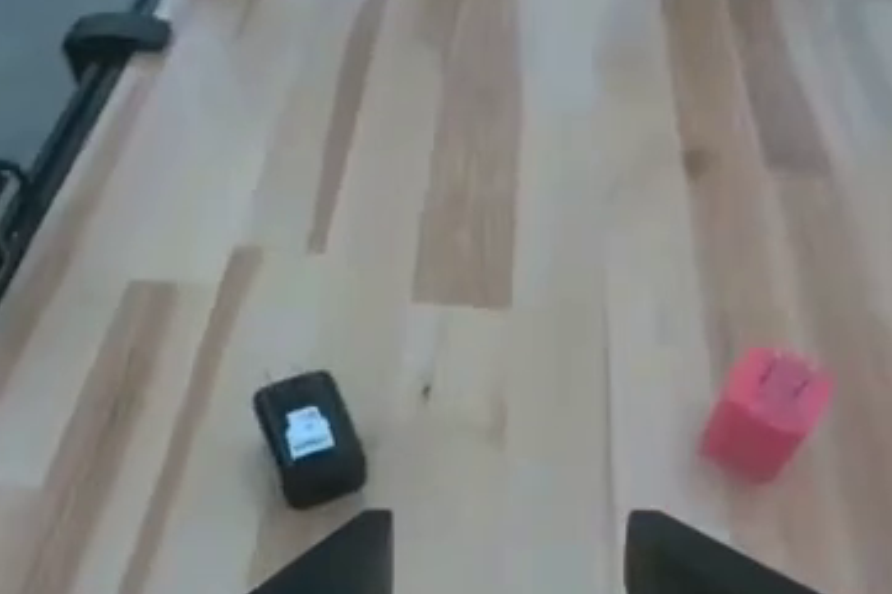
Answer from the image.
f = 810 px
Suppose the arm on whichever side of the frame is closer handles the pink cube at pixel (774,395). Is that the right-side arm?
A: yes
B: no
A
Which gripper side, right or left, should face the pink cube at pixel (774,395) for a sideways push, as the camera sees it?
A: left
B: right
B
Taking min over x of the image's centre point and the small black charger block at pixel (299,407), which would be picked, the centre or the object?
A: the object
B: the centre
A
